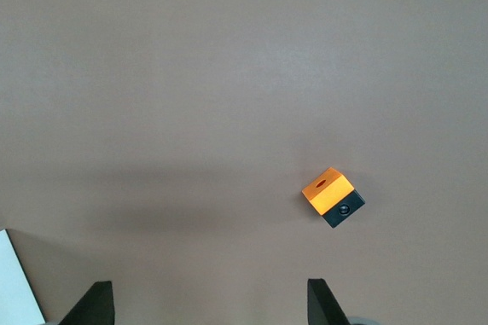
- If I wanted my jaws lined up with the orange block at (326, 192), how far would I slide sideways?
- 17 centimetres to the right
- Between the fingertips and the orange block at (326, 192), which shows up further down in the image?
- the fingertips
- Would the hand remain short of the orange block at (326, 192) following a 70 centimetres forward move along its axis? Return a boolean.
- false
